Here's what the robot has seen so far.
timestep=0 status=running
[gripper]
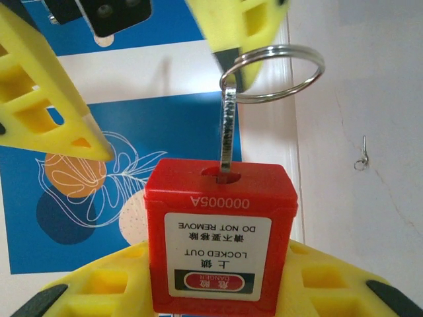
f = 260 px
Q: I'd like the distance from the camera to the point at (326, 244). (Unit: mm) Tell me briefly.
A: Around 452 millimetres.
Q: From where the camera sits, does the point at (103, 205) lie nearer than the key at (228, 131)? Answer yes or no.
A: no
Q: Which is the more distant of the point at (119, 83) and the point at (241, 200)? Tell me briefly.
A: Farther: the point at (119, 83)
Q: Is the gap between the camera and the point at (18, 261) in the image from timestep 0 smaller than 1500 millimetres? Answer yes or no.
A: yes
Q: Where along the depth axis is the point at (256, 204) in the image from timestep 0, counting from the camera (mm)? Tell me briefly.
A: 64 millimetres, roughly.
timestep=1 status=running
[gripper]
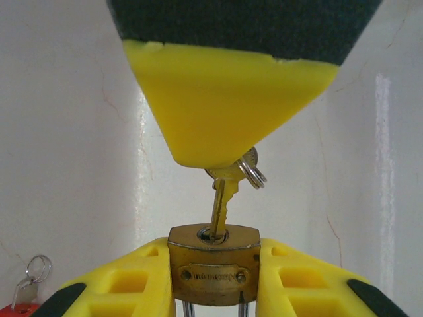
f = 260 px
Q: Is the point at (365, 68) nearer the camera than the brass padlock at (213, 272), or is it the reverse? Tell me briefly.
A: The nearer one is the brass padlock at (213, 272).
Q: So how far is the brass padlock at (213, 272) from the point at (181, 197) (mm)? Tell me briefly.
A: I'd say 125 millimetres.
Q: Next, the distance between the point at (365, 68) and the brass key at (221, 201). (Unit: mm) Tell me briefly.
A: My estimate is 161 millimetres.
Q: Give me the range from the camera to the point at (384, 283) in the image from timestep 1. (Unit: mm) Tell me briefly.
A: Depth: 168 millimetres.
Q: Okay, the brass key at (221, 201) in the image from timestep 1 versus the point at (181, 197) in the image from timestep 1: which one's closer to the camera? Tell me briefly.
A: The brass key at (221, 201) in the image from timestep 1 is nearer.
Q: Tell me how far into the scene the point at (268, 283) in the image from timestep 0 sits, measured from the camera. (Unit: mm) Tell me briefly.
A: 63 millimetres.
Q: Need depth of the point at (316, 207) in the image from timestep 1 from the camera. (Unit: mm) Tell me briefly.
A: 180 millimetres or so.
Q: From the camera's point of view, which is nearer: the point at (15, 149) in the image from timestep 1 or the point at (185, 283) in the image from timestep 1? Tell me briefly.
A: The point at (185, 283) in the image from timestep 1 is closer.
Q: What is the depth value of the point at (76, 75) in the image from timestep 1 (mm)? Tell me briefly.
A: About 231 millimetres from the camera.
